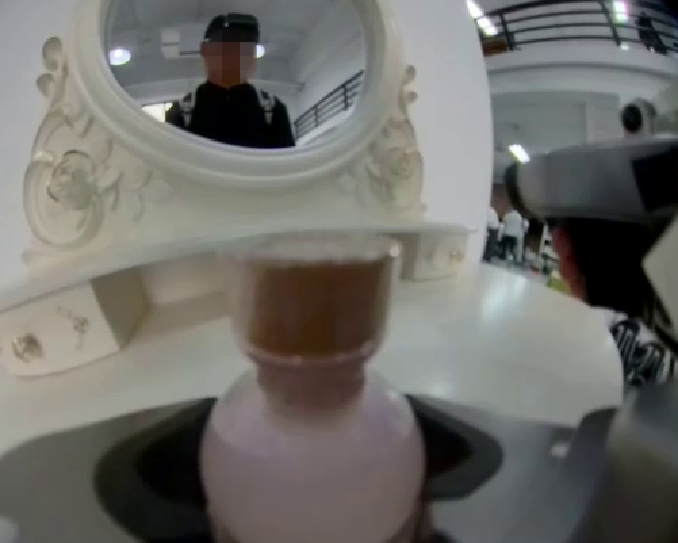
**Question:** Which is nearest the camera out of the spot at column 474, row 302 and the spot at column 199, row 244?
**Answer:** The spot at column 199, row 244.

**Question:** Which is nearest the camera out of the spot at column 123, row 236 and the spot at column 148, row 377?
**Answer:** The spot at column 148, row 377.

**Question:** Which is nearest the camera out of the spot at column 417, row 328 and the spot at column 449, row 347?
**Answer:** The spot at column 449, row 347.

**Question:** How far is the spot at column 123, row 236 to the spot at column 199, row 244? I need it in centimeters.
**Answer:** Around 15.4 cm.

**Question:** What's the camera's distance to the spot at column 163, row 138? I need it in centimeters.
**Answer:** Around 16.2 cm.

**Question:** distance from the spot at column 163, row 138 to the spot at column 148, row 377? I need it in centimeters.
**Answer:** Around 25.0 cm.

